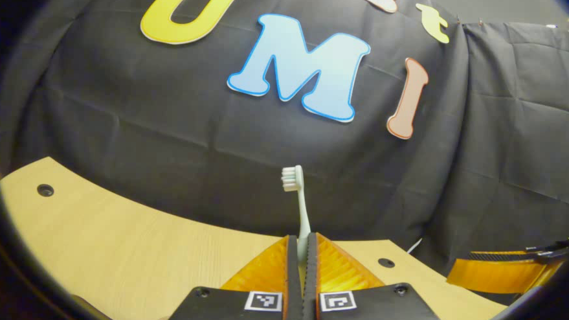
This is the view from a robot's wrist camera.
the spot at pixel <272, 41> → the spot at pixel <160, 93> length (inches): 15.7
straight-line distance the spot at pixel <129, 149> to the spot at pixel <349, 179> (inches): 28.6
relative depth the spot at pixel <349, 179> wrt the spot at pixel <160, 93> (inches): 6.2
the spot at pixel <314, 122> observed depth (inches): 24.0
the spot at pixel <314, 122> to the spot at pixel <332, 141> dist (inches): 3.4
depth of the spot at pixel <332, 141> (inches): 24.6
